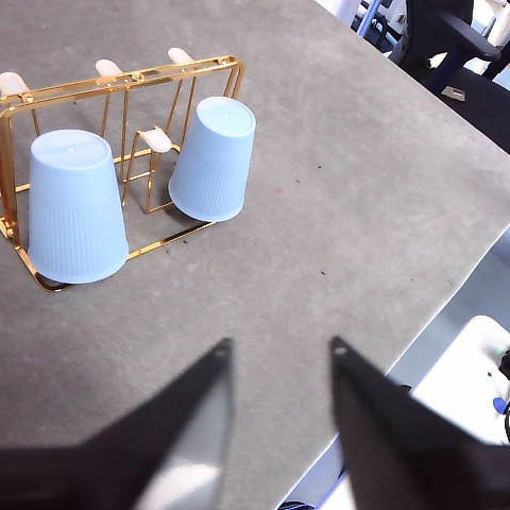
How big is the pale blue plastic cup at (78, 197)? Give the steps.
Real size ≈ 12.7 cm
Endpoints: (78, 130), (78, 283)
Size in the image = 283 − 130 = 153 px
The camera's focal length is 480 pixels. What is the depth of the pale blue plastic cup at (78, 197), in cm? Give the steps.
Depth = focal length × real size ÷ size in the image = 480 × 12.7 ÷ 153 = 39.8 cm
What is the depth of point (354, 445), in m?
0.114
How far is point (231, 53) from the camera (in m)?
0.780
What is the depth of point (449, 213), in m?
0.727
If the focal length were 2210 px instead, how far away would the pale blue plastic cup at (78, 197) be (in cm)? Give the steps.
Depth = focal length × real size ÷ size in the image = 2210 × 12.7 ÷ 153 = 183.4 cm
